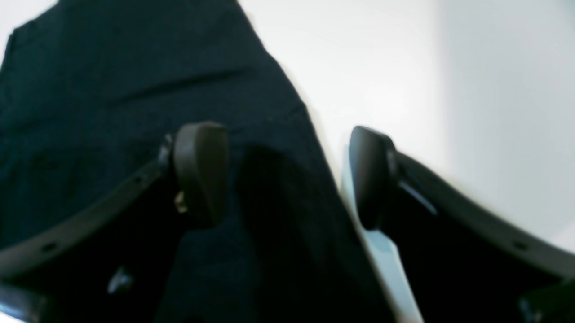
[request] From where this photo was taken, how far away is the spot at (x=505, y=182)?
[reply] around 11.3 cm
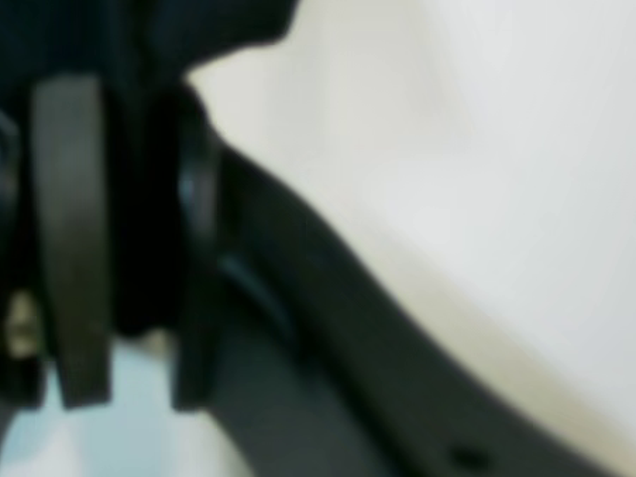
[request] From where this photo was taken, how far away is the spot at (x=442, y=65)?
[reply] around 14.4 cm
